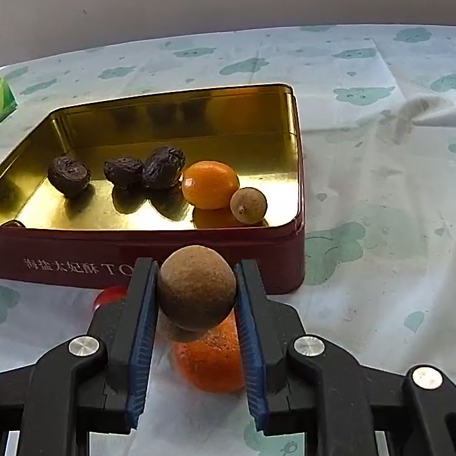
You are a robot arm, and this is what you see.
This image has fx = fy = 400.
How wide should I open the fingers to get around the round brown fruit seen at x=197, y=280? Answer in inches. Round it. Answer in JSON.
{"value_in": 1}

